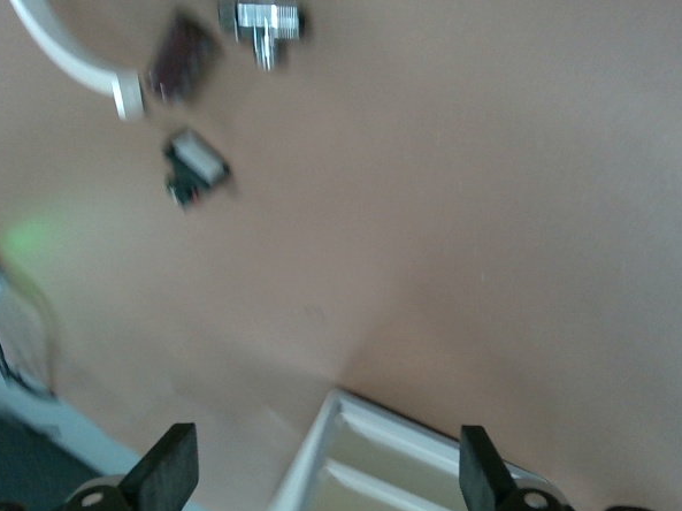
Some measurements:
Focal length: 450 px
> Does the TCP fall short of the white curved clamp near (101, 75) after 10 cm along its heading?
Yes
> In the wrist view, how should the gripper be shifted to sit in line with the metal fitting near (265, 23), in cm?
Left 5.3 cm, up 22.5 cm
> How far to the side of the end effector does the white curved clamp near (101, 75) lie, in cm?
Left 19.5 cm
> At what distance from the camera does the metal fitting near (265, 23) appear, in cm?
30.2 cm
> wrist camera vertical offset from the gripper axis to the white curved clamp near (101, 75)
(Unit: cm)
Up 21.0 cm
